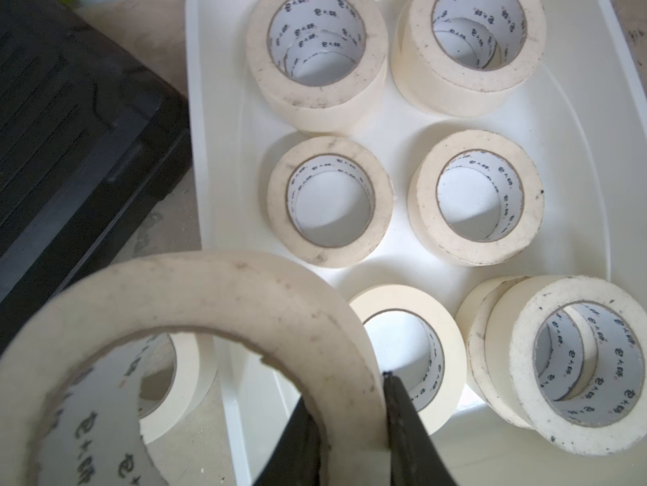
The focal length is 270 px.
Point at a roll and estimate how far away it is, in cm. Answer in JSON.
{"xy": [317, 44], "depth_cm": 28.6}
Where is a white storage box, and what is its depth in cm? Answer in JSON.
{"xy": [614, 231], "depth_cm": 22.9}
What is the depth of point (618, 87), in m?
0.210
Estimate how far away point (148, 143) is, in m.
0.223
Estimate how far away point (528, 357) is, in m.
0.191
